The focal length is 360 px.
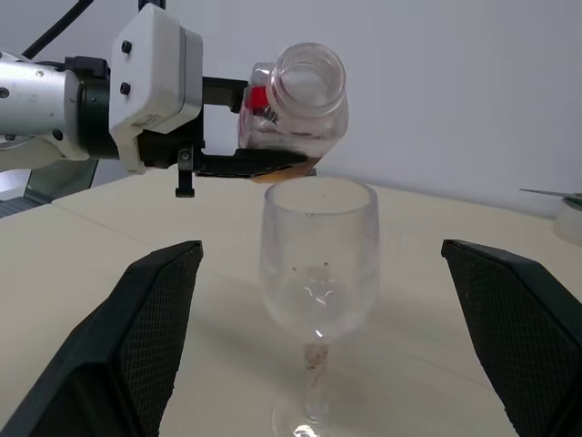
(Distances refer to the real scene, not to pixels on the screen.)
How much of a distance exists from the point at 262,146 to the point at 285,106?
0.033m

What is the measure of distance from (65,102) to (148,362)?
0.576 feet

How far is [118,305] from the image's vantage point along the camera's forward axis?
0.212 feet

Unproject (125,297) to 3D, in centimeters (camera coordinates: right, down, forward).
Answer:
(-2.9, 1.4, 6.7)

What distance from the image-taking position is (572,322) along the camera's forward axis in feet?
0.199

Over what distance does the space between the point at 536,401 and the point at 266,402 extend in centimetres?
24.6

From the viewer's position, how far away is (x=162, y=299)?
7.2 cm

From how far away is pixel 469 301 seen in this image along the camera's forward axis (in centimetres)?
8.9

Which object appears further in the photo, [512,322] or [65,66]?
[65,66]

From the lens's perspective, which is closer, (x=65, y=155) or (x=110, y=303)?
(x=110, y=303)

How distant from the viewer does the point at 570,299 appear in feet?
0.216

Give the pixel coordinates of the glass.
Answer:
(318,244)

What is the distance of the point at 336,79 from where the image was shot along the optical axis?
0.182 metres

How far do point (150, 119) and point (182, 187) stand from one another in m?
0.051

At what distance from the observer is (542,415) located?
6.3cm

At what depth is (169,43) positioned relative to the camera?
159mm

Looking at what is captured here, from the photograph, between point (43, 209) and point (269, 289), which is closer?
point (269, 289)

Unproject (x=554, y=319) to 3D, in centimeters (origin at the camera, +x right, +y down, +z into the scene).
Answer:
(4.8, 1.7, 6.2)
